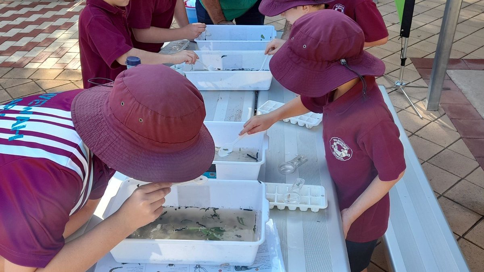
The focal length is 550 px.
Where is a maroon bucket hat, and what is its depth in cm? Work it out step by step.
Position in the image: (147, 125)
Opposite edges: (74, 98), (214, 150)
Size in pixels = sqrt((214 - 74)^2 + (150 - 98)^2) = 149 px
Real size ≈ 31.0 cm
Distance = focal length * real size / size in pixels = 550 * 31.0 / 149 = 114.4 cm
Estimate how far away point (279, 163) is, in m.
1.66
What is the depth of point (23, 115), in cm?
118.0
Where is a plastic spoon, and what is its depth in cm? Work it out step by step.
Position in the image: (196, 181)
Opposite edges: (171, 185), (207, 178)
Size in pixels = sqrt((207 - 171)^2 + (185 - 178)^2) = 37 px
Real size ≈ 9.5 cm
Distance = focal length * real size / size in pixels = 550 * 9.5 / 37 = 141.2 cm
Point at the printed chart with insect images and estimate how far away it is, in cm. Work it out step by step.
Position in the image: (259, 264)
Opposite edges: (94, 270), (281, 253)
Size in pixels = sqrt((281 - 94)^2 + (270 - 253)^2) = 188 px
Real size ≈ 45.5 cm
Distance = focal length * real size / size in pixels = 550 * 45.5 / 188 = 133.1 cm
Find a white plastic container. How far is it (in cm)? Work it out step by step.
Position in the image: (192, 247)
Opposite edges: (111, 250), (268, 212)
Size in pixels = sqrt((268 - 111)^2 + (250 - 212)^2) = 162 px
Real size ≈ 38.8 cm
Distance = focal length * real size / size in pixels = 550 * 38.8 / 162 = 131.7 cm
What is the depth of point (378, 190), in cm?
143.7
